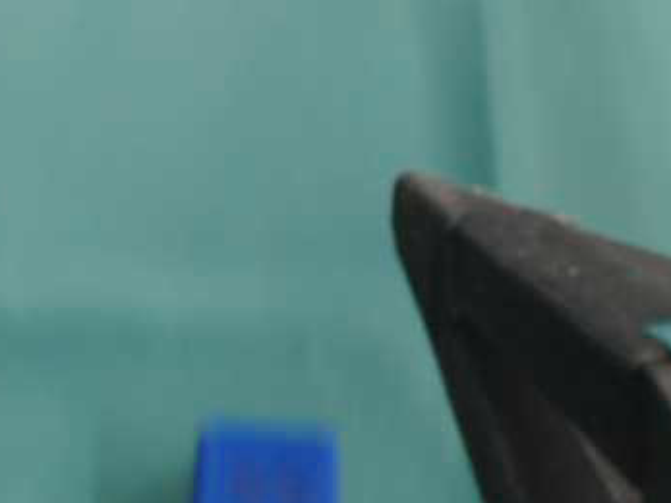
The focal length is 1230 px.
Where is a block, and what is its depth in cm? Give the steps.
Location: (265, 490)
Endpoints: (194, 491), (337, 491)
Span in the image = 337 − 194 = 143 px
True span ≈ 3.9 cm
Depth = focal length × true span ÷ span in the image = 1230 × 3.9 ÷ 143 = 33.5 cm
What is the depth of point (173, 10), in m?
0.48
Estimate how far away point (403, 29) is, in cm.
47.8
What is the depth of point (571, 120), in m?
0.46
